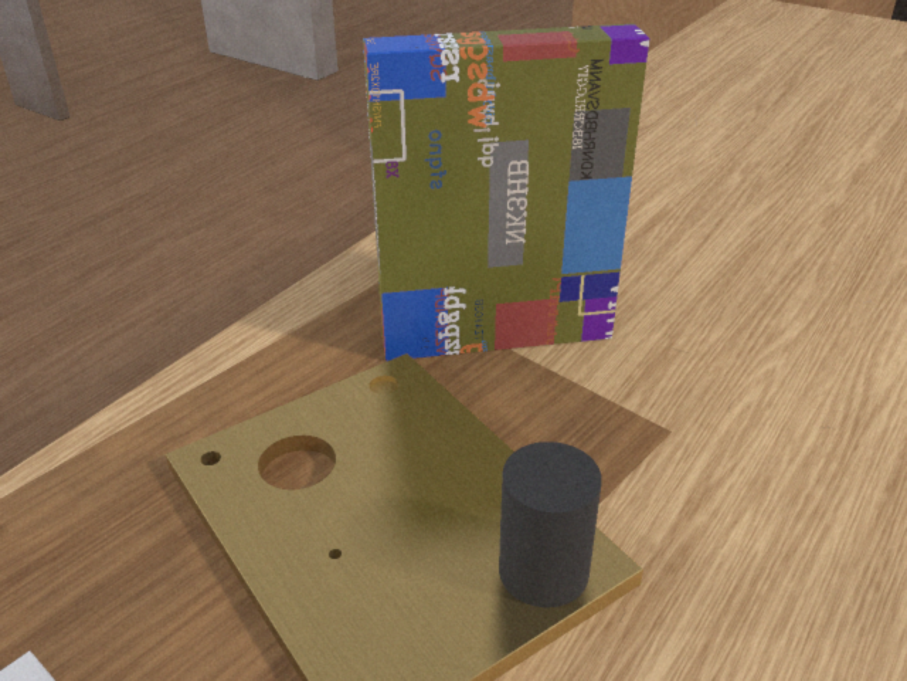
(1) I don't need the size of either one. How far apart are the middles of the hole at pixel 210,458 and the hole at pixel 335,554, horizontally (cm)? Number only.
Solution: 10
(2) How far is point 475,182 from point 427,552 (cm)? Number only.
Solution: 20
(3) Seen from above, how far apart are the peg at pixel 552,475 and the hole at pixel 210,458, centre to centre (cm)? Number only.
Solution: 18
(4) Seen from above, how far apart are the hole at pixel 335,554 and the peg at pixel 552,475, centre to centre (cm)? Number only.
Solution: 10
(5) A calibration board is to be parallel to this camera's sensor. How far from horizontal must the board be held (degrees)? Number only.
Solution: 54
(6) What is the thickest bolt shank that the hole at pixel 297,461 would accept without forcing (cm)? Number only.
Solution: 4
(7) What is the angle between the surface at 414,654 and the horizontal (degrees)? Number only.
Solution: 0
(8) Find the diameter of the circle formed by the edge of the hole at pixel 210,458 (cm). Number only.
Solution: 1
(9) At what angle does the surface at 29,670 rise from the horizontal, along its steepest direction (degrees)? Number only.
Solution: 0
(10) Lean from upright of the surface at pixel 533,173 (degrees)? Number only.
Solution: 0
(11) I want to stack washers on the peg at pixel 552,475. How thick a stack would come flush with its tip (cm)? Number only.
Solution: 6
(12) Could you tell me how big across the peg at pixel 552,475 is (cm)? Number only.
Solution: 4
